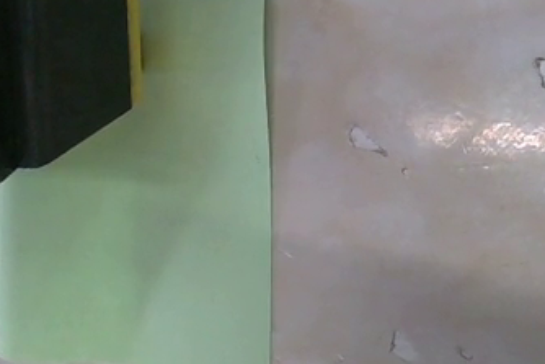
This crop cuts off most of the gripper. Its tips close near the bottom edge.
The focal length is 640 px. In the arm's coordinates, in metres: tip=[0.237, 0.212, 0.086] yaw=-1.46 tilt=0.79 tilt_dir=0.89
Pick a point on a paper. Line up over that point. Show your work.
Paper: pixel (132, 260)
Where the gripper would land: (467, 280)
Error right in the image ≈ -0.116 m
Error up in the image ≈ -0.004 m
Image right, in the arm's axes = (cos(yaw), sin(yaw)) = (cos(-1.46), sin(-1.46)) = (0.111, -0.994)
Image up, in the arm's axes = (-sin(yaw), cos(yaw)) = (0.994, 0.111)
Move = error right × image right + error up × image up = -0.116 × (0.111, -0.994) + (-0.004) × (0.994, 0.111) = (-0.017, 0.115) m
Target = tip + move = (0.237, 0.212) + (-0.017, 0.115) = (0.220, 0.327) m
Length of the move = √((-0.017)² + 0.115²) = 0.116 m
Lined up before moving (within 0.02 m)? 0.116 ≥ 0.02, so no
